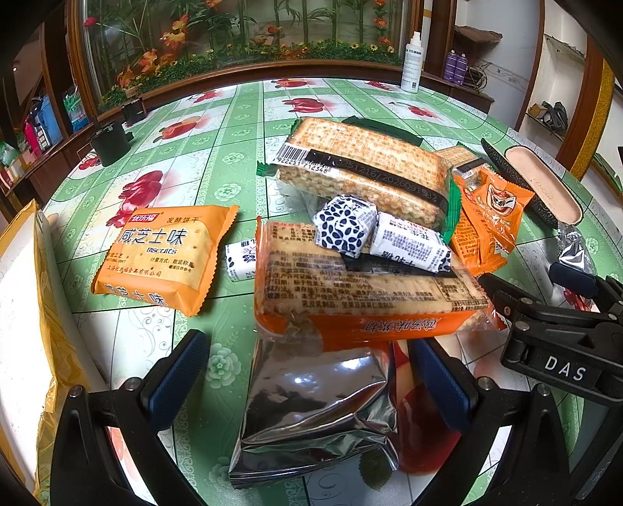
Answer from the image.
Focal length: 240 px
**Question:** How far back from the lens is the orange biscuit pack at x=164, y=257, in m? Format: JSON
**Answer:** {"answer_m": 0.120}

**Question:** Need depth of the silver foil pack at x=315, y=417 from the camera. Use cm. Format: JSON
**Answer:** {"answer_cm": 6.9}

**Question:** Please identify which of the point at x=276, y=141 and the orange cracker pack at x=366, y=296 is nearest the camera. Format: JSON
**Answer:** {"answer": "orange cracker pack at x=366, y=296"}

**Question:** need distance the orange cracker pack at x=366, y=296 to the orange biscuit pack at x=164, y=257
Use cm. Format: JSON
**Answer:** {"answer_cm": 11.1}

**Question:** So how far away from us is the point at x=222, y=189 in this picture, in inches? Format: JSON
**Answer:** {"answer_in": 7.3}

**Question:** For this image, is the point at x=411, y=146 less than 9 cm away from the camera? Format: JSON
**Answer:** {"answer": false}

